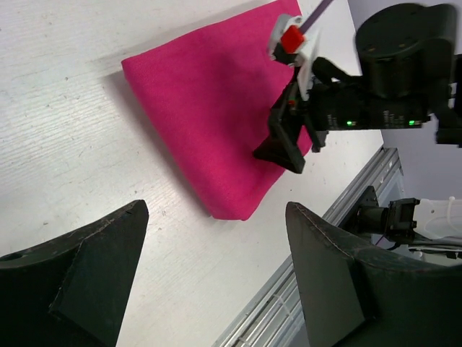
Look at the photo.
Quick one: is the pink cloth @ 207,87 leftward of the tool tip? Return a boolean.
true
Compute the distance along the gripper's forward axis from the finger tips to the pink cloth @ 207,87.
224 millimeters
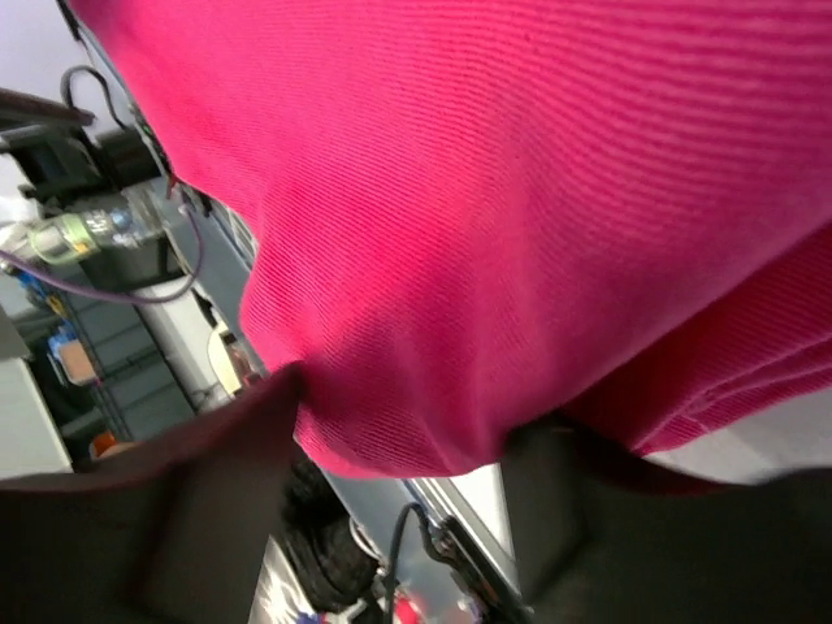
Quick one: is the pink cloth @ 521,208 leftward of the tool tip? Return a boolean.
false
